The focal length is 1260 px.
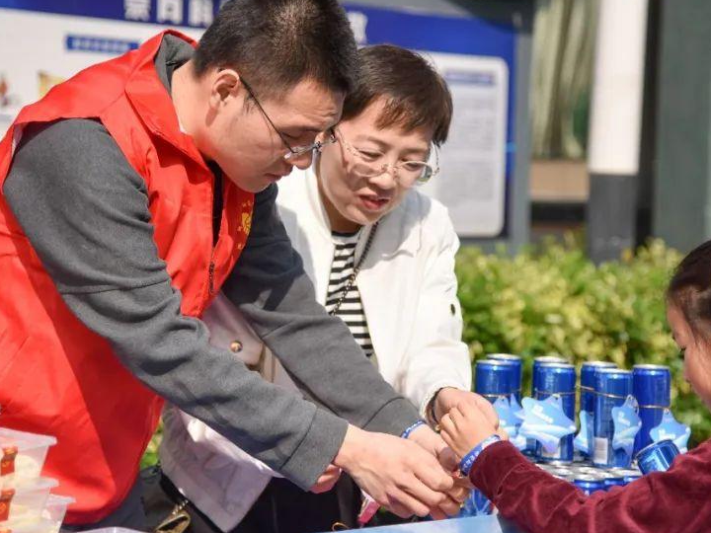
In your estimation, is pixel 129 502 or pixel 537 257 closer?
pixel 129 502

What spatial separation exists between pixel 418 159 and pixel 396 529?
2.91 ft

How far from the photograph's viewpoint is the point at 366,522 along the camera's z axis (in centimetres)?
275

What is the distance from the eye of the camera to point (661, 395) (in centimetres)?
269

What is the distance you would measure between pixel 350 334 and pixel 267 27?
74cm

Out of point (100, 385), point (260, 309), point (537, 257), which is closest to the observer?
point (100, 385)

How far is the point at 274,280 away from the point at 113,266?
566mm

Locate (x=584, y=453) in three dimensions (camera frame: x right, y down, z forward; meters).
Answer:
(0.48, 0.39, 2.69)

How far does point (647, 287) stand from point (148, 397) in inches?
110

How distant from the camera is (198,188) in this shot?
2141mm

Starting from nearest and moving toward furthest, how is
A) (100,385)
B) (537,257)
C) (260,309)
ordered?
1. (100,385)
2. (260,309)
3. (537,257)

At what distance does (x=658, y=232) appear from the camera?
762 cm

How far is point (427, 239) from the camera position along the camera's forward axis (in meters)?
2.84

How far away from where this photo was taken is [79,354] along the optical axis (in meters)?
2.07

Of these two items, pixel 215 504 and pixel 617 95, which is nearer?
pixel 215 504

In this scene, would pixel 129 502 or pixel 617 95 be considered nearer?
pixel 129 502

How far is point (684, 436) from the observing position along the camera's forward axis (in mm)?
2623

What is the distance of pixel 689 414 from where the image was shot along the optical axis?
163 inches

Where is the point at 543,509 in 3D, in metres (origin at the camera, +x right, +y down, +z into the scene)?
(0.31, 0.40, 2.10)

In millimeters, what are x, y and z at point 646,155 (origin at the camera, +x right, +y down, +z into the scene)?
(2333, -892, 10163)

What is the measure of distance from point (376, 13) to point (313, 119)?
468cm

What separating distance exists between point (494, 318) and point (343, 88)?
221cm

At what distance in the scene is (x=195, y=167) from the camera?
214 centimetres
